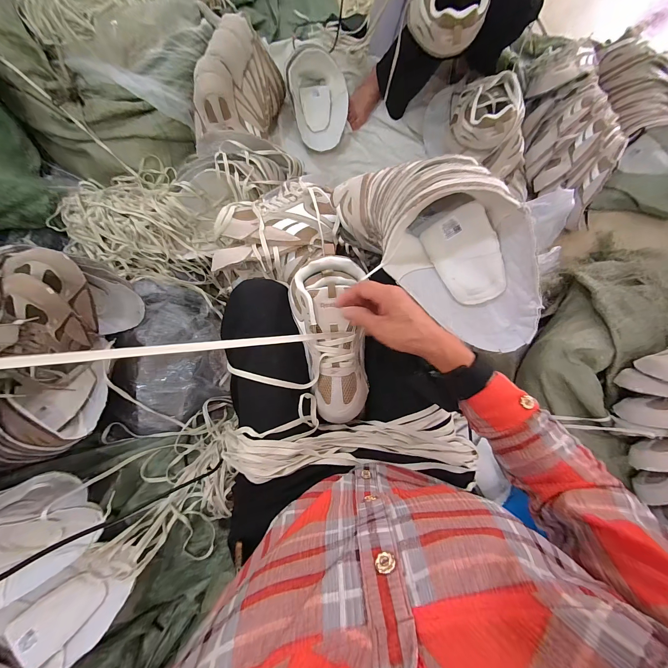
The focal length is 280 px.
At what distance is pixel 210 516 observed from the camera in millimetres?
595

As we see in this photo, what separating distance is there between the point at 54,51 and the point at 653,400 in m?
1.63

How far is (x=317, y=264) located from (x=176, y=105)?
69.7cm

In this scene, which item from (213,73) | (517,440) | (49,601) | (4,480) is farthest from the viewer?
(213,73)

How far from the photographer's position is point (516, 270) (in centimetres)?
36.5

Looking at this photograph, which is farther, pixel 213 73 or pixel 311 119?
pixel 311 119

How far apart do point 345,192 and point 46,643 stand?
912 millimetres

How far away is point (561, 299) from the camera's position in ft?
2.53

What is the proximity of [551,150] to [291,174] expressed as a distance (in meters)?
0.74

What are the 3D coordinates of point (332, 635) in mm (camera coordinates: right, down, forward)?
(-1, 160, 151)

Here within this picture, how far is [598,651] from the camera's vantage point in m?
0.13

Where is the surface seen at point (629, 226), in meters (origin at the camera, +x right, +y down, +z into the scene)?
(0.934, -0.341, 0.899)

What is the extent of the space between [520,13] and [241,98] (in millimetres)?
650

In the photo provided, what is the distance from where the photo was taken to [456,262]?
0.40 m

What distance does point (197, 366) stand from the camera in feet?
2.11

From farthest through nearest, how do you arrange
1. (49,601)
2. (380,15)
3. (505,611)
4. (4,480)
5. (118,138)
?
1. (380,15)
2. (118,138)
3. (4,480)
4. (49,601)
5. (505,611)

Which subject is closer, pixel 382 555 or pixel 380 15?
pixel 382 555

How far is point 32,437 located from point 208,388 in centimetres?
30.5

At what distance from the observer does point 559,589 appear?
147 millimetres

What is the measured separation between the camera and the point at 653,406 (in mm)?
555

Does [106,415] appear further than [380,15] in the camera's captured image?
No

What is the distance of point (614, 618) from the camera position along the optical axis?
13.2cm

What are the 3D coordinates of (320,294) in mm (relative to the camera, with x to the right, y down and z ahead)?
(-19, -55, 397)
